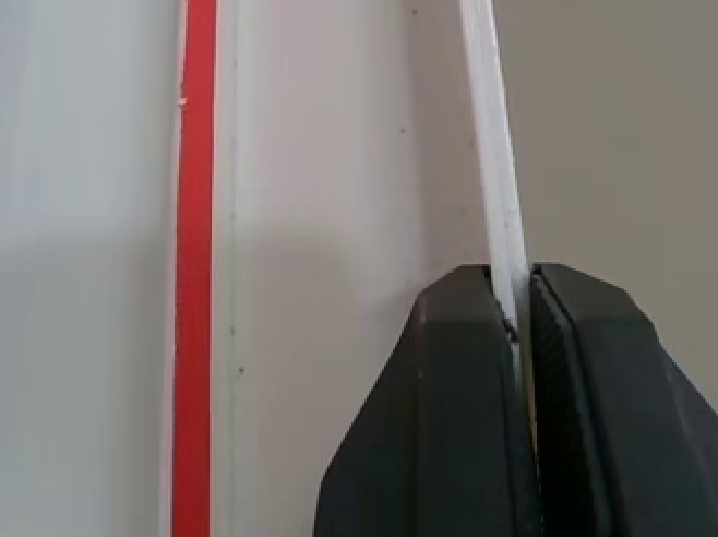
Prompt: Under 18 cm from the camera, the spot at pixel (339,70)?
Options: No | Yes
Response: Yes

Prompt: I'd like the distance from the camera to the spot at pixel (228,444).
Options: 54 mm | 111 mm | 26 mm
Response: 111 mm

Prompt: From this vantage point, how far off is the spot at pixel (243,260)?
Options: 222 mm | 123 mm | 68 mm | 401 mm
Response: 123 mm

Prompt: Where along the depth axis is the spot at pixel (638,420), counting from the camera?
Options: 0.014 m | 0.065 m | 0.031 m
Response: 0.065 m

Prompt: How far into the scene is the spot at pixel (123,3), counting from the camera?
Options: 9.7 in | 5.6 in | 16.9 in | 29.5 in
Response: 5.6 in

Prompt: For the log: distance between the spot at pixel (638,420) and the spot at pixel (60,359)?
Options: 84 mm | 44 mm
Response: 84 mm

